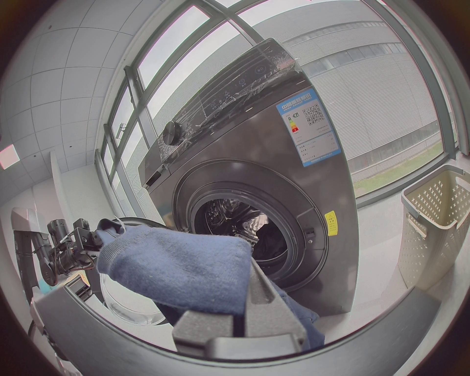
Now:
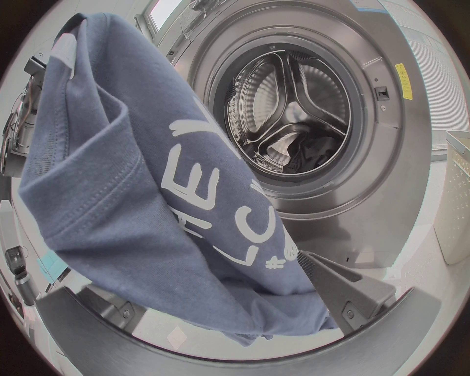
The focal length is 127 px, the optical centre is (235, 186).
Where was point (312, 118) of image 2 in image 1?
hidden
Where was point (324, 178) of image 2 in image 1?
[275, 273]
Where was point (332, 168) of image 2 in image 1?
[279, 268]
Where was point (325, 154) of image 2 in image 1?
[279, 249]
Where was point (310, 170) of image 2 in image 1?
[270, 259]
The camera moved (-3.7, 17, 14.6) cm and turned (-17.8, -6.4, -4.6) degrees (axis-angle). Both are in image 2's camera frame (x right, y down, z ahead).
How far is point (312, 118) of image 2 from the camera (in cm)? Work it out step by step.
Match in image 1: hidden, so can't triangulate
Depth by eye ≈ 37.5 cm
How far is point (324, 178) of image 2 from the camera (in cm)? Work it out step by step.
Match in image 1: (275, 273)
Lens distortion: too large to triangulate
Depth by eye ≈ 21.7 cm
